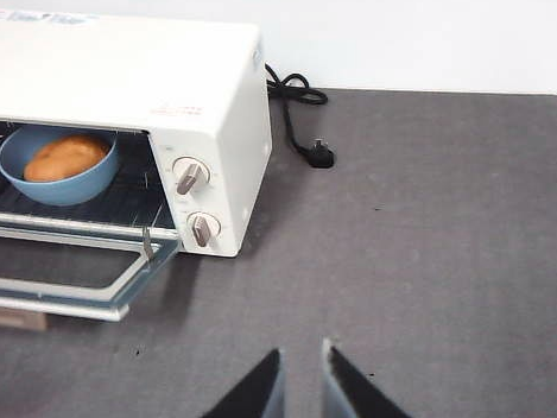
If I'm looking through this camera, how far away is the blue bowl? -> approx. 576mm
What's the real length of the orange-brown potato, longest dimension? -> approx. 90mm
